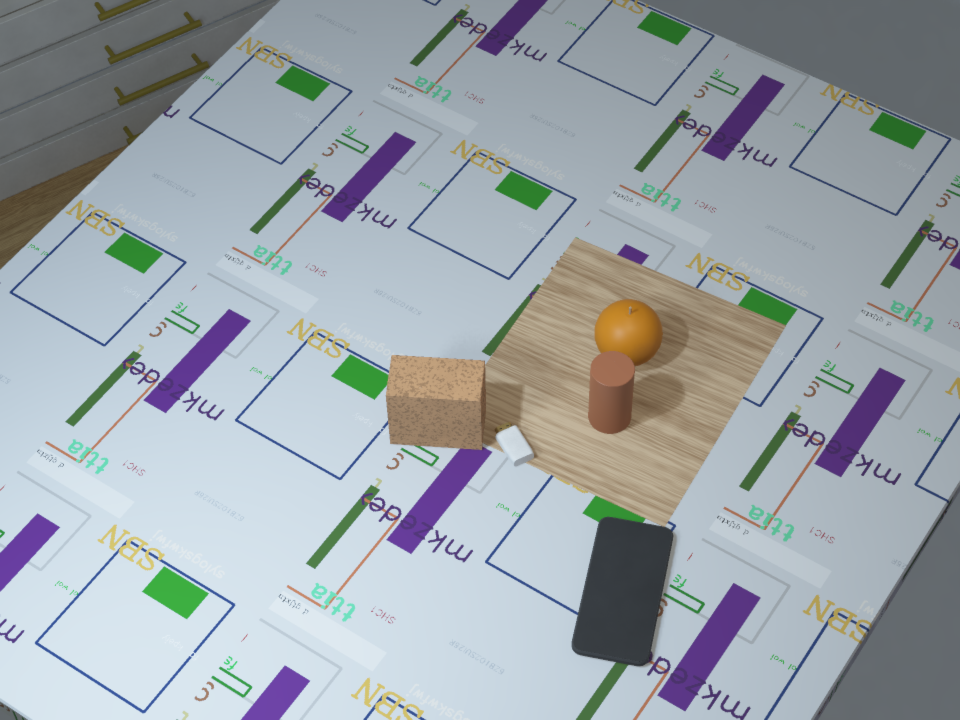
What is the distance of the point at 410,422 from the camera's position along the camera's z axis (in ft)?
6.594

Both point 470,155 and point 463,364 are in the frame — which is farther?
point 470,155

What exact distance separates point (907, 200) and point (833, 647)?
584mm

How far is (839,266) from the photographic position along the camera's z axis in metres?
2.178

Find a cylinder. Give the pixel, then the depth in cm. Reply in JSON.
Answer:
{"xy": [611, 392], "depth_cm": 198.9}

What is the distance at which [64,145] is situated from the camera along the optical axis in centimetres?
314.3

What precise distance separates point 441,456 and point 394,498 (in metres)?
0.069

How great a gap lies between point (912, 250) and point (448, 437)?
1.876 feet

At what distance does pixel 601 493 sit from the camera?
2005 millimetres

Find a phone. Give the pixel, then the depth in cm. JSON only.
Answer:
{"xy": [622, 591], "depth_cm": 192.7}

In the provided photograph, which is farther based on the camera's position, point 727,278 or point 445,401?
point 727,278

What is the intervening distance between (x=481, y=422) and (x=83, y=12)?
1279mm

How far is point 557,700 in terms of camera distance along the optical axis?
1.867m

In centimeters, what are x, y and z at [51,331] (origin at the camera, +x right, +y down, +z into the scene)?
(-46.3, -3.1, 214.1)

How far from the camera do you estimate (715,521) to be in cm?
198.3

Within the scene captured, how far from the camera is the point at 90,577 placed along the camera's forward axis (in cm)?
195.6

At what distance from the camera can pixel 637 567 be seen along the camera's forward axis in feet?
6.376

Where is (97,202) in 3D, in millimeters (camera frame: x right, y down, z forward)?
(-434, -179, 2252)
